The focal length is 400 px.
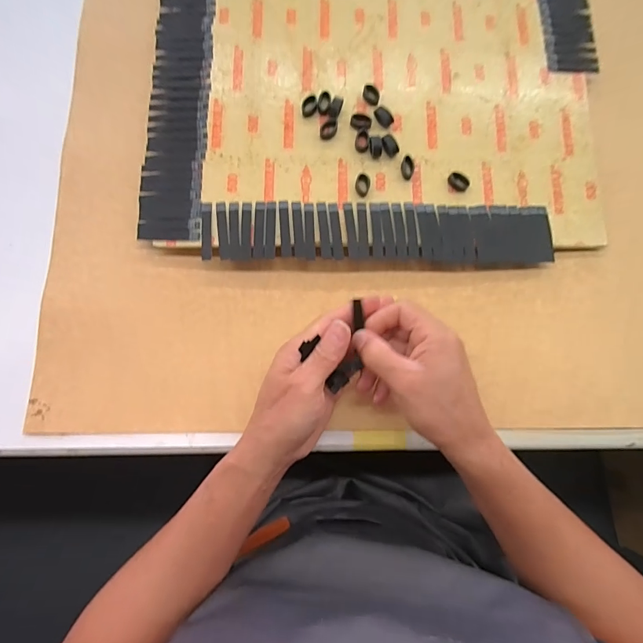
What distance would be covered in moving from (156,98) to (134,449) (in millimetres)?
341

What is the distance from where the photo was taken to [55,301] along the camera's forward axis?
14.65 inches

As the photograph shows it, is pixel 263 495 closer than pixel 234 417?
Yes

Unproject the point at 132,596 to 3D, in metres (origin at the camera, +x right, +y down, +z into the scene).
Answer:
(-0.142, 0.207, 0.300)

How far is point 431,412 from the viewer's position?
27.4 cm

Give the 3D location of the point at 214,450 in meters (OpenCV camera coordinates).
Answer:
(-0.095, 0.114, 0.353)

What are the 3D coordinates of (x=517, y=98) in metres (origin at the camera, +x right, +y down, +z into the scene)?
(0.206, -0.235, 0.419)

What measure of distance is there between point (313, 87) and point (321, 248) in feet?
0.578

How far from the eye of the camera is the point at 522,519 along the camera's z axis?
0.280m

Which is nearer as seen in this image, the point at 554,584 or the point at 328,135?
the point at 554,584

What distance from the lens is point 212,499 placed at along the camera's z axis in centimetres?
30.2

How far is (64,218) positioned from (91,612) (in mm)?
345

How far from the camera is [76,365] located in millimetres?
368

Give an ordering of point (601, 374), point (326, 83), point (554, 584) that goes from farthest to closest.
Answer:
point (326, 83) → point (601, 374) → point (554, 584)

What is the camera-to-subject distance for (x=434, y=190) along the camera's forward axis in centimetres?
39.4

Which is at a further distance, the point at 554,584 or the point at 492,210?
the point at 492,210

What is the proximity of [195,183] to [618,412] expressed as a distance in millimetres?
448

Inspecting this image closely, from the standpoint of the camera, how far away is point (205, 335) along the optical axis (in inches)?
14.97

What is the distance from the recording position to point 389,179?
39.3cm

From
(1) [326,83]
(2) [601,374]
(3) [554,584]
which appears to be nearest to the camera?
(3) [554,584]

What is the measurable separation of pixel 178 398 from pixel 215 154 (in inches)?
9.42

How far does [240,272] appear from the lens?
1.270 ft

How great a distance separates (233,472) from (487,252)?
30.2 cm
